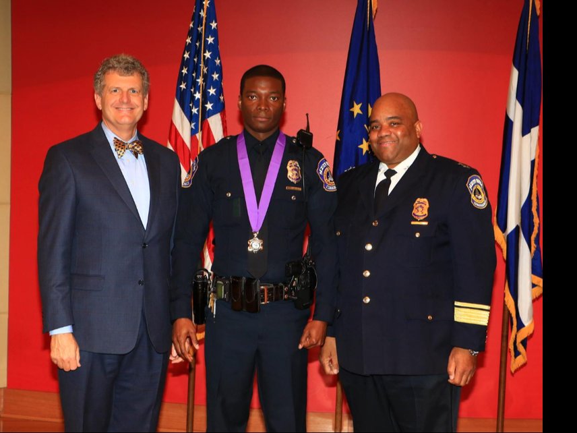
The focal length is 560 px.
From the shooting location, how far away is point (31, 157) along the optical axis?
4398 millimetres

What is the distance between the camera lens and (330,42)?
13.9ft

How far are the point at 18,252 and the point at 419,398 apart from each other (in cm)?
336

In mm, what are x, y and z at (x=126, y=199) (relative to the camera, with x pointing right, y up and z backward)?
(-732, 75, -2512)

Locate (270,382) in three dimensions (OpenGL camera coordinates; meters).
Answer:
(-0.09, -0.83, -2.80)

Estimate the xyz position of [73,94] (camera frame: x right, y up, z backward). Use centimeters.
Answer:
(-169, 97, -437)

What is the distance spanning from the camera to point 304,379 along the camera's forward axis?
9.34 feet

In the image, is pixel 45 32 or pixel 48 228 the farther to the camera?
pixel 45 32

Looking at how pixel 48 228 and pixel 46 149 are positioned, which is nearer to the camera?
pixel 48 228

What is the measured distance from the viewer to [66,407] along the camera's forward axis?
8.16 ft

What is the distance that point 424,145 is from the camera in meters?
4.23

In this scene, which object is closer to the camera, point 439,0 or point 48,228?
point 48,228

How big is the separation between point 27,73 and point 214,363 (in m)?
2.98

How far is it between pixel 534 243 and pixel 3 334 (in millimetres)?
4103

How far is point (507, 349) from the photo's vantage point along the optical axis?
4105 millimetres

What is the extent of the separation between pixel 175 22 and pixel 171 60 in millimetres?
293

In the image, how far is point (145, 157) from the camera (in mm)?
2692

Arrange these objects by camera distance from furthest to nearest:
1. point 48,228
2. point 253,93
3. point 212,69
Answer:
point 212,69, point 253,93, point 48,228

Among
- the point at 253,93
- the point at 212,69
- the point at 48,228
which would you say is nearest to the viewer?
the point at 48,228

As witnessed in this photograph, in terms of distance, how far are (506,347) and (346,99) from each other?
2029 mm

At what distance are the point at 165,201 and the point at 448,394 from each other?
1.61 m

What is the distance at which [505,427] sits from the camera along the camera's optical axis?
14.3ft

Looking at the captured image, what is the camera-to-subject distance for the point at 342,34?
167 inches
